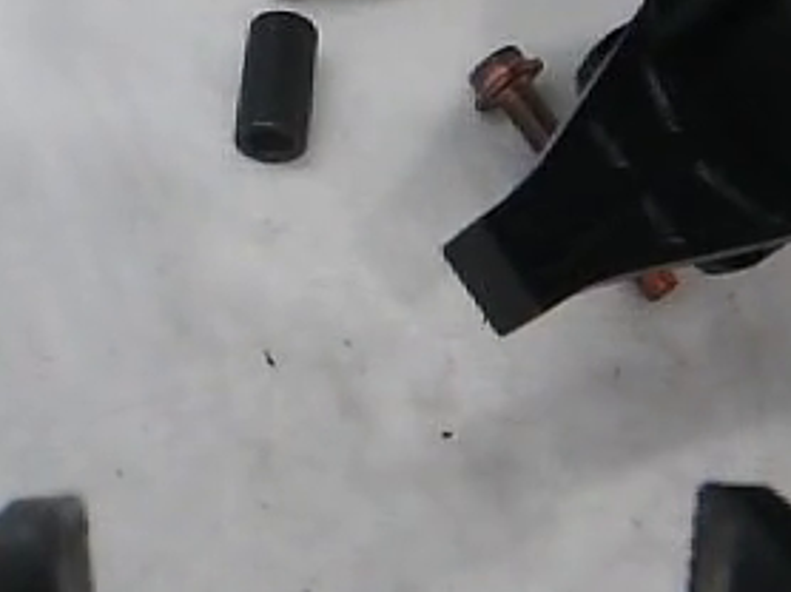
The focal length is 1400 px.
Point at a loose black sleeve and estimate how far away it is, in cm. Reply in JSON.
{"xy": [277, 89], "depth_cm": 33.4}
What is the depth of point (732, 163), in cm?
22.5
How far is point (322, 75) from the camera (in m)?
0.355
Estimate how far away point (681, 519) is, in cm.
32.2
